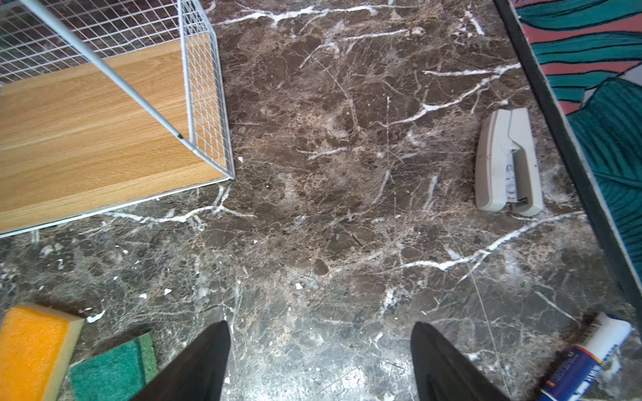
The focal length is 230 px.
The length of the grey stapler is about 9.4 centimeters.
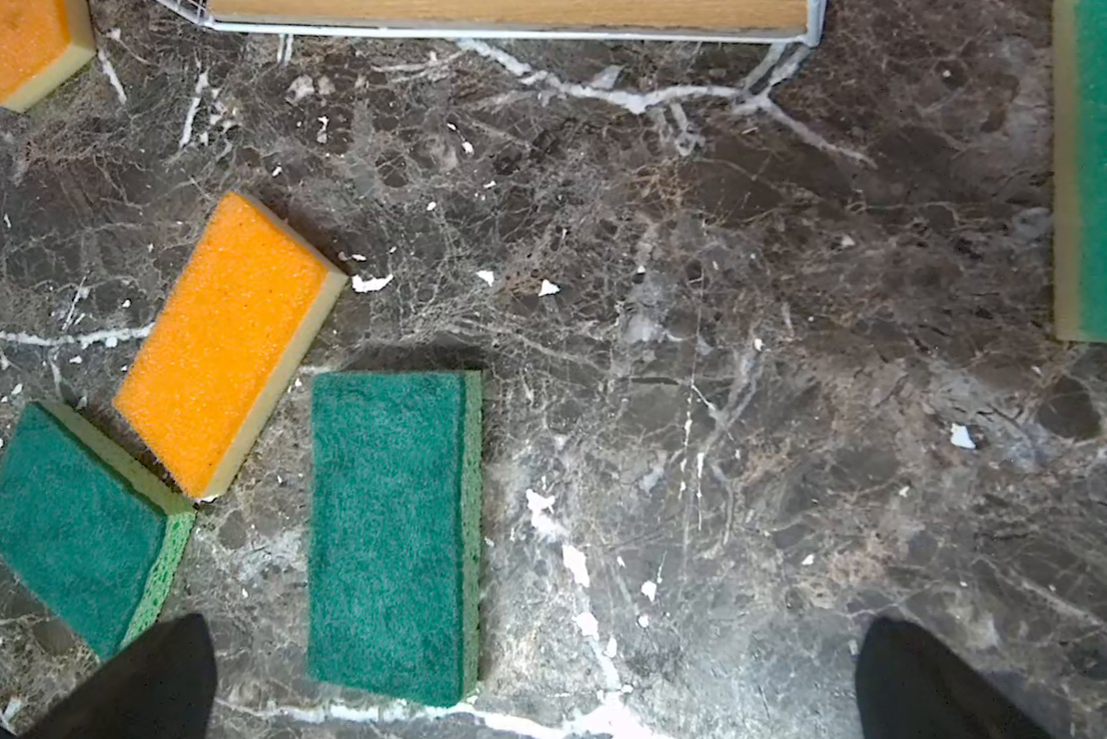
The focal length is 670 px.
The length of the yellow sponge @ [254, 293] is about 12.0 centimeters.
